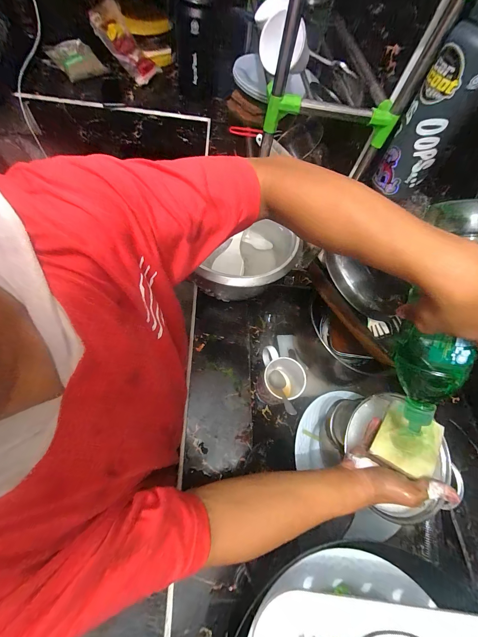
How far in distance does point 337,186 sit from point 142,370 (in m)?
0.28

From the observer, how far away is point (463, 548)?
428 millimetres

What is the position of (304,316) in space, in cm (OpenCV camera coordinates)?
(16.8, -0.5, 65.9)

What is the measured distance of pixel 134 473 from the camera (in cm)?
25.6

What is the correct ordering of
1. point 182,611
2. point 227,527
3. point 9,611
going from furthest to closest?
point 182,611 → point 227,527 → point 9,611

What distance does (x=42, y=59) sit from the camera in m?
0.93

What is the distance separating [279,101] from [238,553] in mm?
660

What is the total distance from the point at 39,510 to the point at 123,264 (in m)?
0.19

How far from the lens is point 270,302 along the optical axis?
2.229 feet

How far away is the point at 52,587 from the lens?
170 mm

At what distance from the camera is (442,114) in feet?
1.35

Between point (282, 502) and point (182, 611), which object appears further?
point (182, 611)

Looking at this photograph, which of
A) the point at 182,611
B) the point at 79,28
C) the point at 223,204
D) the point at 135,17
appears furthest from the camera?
the point at 135,17

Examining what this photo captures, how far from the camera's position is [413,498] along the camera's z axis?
0.33 m

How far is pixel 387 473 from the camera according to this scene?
1.155 feet

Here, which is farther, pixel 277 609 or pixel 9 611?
pixel 277 609

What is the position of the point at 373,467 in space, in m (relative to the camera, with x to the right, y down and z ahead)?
(0.189, 0.210, 0.363)

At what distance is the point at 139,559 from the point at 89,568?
1.67 inches

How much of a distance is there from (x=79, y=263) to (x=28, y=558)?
0.657ft

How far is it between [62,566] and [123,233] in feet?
0.84

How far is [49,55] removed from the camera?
91.5 cm

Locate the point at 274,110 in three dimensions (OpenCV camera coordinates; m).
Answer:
(0.063, -0.376, 0.468)

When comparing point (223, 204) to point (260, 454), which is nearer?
point (223, 204)
